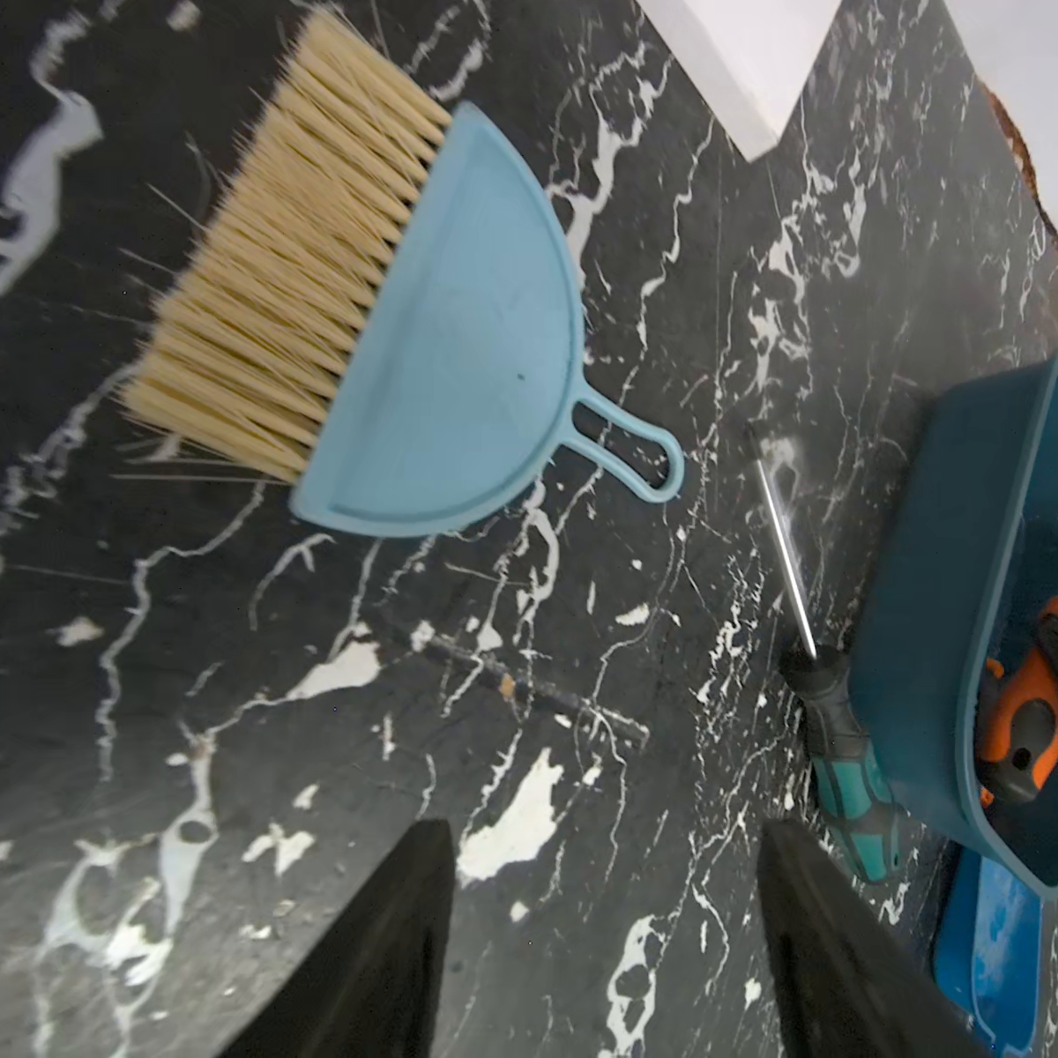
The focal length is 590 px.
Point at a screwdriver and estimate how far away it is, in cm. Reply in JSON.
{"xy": [862, 813], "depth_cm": 25.5}
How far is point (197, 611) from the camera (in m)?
0.14
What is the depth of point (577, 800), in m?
0.20
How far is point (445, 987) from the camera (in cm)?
17.5
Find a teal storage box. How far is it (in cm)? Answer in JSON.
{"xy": [1015, 468], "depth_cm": 27.4}
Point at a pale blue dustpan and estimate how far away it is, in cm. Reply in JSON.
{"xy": [463, 391], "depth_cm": 17.4}
